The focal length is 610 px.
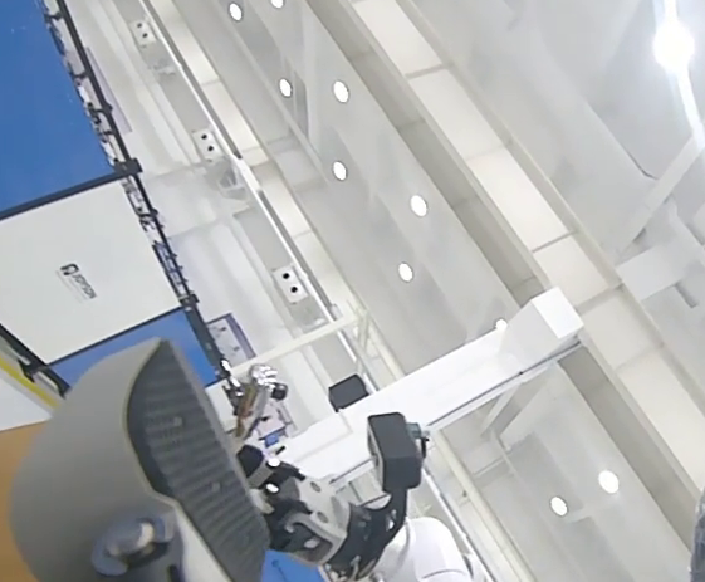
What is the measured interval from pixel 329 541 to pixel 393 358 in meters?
6.678

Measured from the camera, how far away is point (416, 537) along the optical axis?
1.806 ft

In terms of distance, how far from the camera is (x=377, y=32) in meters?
5.963

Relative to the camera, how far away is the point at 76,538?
0.087 meters

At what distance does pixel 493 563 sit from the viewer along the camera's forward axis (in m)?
6.568

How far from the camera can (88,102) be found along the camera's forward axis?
2972mm

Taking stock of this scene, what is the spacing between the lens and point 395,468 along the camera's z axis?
0.473 m

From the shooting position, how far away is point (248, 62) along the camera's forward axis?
8230mm

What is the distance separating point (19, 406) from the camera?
3.794 metres

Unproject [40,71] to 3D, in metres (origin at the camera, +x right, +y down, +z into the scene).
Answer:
(-1.211, -0.858, 2.725)

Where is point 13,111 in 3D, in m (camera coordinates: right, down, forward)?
(-1.359, -0.720, 2.814)

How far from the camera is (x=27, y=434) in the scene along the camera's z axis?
0.598 m

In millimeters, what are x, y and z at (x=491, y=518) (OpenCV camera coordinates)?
(1602, 2683, 6729)
